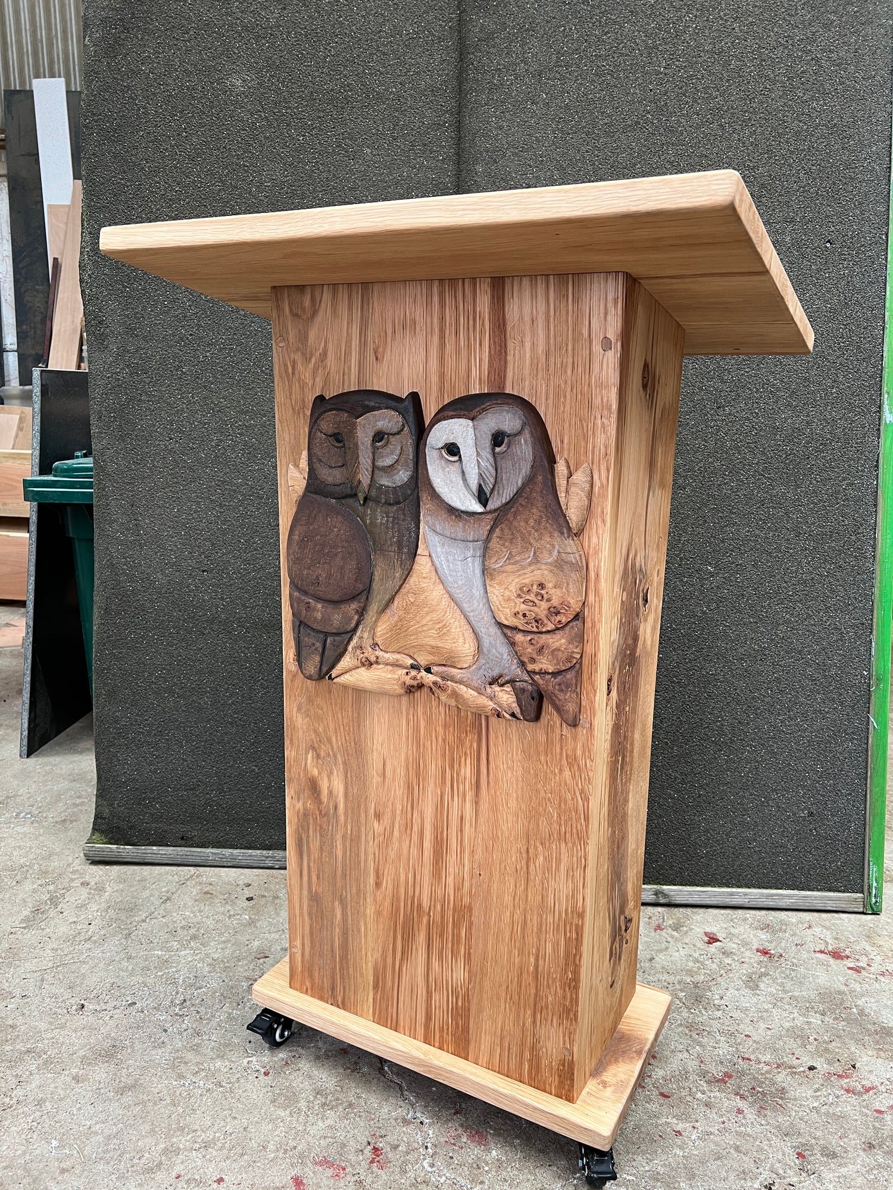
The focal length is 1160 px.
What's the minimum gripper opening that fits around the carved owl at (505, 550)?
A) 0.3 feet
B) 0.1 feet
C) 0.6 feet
C
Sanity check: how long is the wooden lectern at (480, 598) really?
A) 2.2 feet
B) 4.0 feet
B
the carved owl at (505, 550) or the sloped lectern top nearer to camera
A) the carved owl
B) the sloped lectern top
B
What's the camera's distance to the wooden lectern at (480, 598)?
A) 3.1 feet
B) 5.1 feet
B
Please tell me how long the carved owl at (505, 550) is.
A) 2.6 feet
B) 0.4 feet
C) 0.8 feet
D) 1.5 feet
D
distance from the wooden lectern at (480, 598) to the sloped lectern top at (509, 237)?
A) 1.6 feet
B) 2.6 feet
A
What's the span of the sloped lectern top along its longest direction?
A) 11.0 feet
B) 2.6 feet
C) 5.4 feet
B
